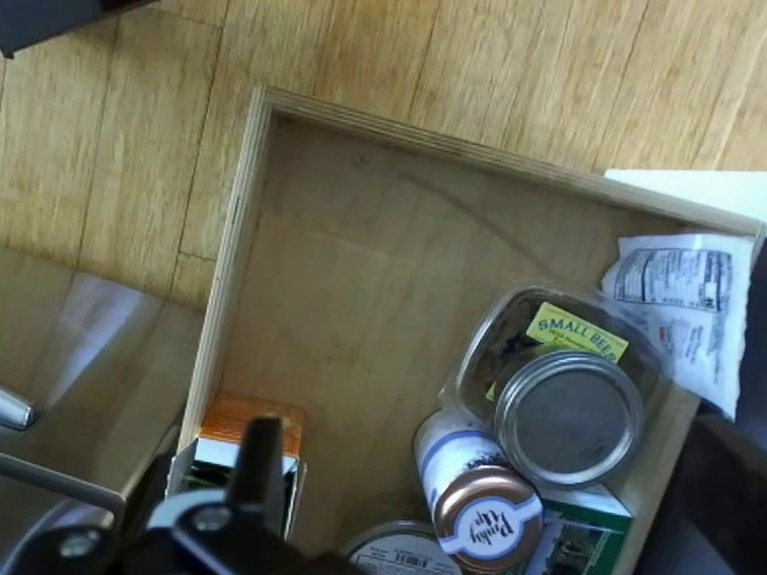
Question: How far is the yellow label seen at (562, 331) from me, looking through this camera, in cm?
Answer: 50.0

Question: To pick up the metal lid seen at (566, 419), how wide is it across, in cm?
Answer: 8.6

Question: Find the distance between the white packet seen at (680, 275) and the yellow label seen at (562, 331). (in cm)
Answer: 8.0

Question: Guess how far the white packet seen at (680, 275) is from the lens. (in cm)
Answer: 47.3

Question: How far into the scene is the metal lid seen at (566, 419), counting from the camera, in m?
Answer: 0.454

